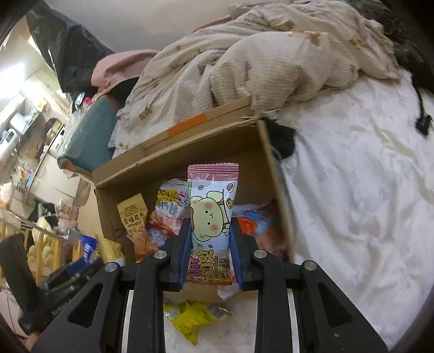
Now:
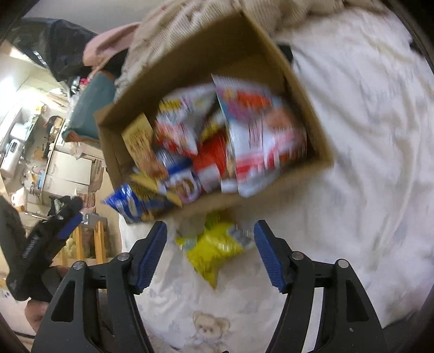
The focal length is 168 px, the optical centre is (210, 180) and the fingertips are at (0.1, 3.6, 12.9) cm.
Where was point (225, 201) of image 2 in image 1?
[205, 296]
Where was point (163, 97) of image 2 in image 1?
[161, 184]
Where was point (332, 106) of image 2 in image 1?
[317, 210]
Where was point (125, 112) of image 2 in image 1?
[123, 181]
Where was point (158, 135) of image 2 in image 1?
[154, 218]
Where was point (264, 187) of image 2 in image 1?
[238, 292]
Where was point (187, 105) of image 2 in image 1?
[185, 201]
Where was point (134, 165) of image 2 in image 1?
[128, 235]
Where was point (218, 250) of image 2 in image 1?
[197, 320]
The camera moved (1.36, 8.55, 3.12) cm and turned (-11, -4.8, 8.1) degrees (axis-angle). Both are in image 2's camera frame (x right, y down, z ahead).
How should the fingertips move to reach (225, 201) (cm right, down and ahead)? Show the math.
In image 1: (205, 296)
Lens distortion: too large to triangulate
Estimated depth: about 16.4 cm
Right of the camera = (x - centre x) * depth / focal length = (225 - 210) * 16.4 / 168 = 1.5 cm
Down from the camera = (y - centre y) * depth / focal length = (201 - 180) * 16.4 / 168 = 2.0 cm
Offset = (right, down, depth) - fingertips = (1.5, 2.0, 16.4) - (0.1, 3.6, 12.9) = (1.4, -1.6, 3.5) cm
Between the fingers? no
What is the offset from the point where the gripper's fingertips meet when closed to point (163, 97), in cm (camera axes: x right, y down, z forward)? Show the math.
In image 1: (161, 184)
Lens distortion: too large to triangulate
Estimated depth: about 25.0 cm
Right of the camera: about -7.9 cm
Down from the camera: about -14.0 cm
Offset = (right, down, depth) - fingertips = (-7.9, -14.0, 25.0) - (0.1, 3.6, 12.9) = (-8.0, -17.6, 12.1) cm
Between the fingers? no
